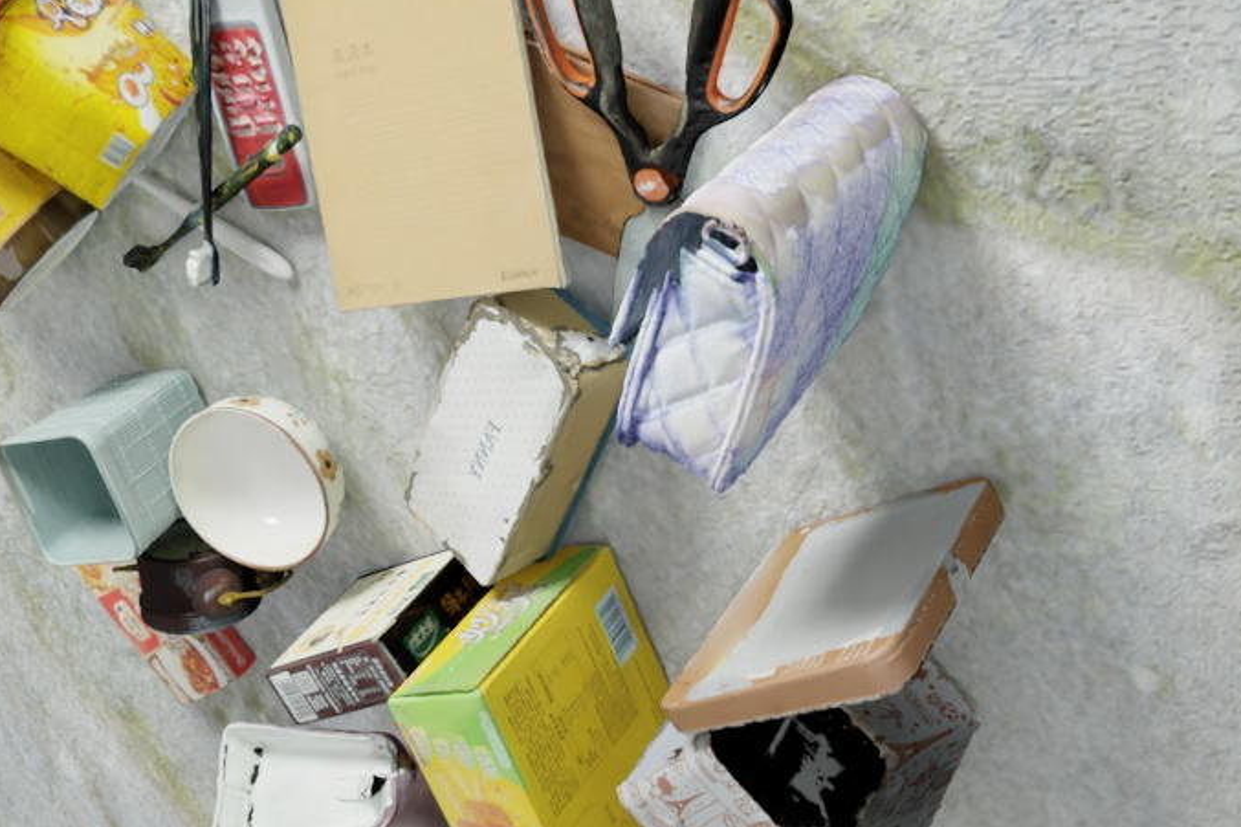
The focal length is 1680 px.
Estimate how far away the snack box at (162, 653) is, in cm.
120.5
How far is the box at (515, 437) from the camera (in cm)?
94.3
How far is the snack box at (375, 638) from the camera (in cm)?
103.2
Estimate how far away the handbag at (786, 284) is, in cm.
74.9
